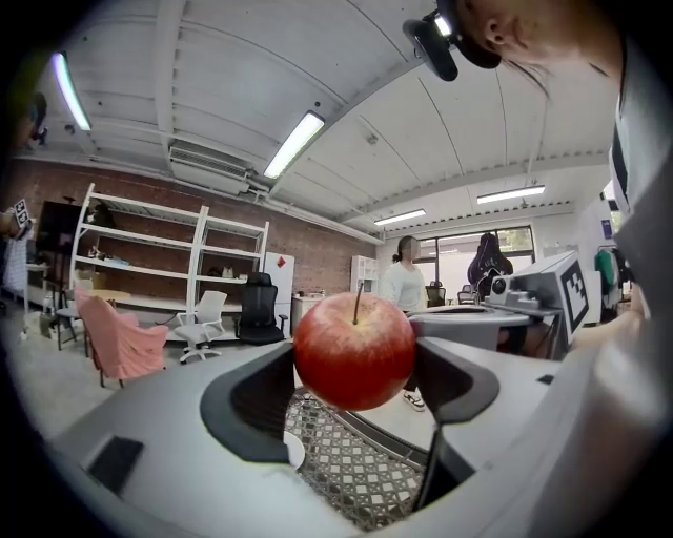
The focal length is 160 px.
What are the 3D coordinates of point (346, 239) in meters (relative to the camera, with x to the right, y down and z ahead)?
(0.023, -0.677, 4.221)

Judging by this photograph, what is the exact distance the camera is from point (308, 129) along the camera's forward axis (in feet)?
3.758

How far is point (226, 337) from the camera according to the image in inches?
67.42

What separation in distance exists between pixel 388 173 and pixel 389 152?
441 millimetres

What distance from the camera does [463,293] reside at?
8.141 feet

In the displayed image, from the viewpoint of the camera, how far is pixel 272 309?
1908 millimetres

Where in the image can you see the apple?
[353,349]

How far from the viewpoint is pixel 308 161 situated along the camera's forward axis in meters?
1.958

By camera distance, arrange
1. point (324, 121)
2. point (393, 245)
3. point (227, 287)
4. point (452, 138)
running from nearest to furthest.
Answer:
point (324, 121), point (452, 138), point (227, 287), point (393, 245)

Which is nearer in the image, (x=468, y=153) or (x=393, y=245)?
(x=468, y=153)

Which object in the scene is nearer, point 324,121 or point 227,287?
point 324,121

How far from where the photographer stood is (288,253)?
3052 mm

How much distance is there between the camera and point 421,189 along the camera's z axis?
2362mm

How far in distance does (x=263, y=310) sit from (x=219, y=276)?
827 millimetres

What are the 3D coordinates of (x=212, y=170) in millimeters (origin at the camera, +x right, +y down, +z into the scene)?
(-1814, -1279, 1593)

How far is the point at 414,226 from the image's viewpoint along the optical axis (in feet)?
13.534

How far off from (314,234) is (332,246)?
56.6 centimetres

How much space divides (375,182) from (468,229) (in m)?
2.765
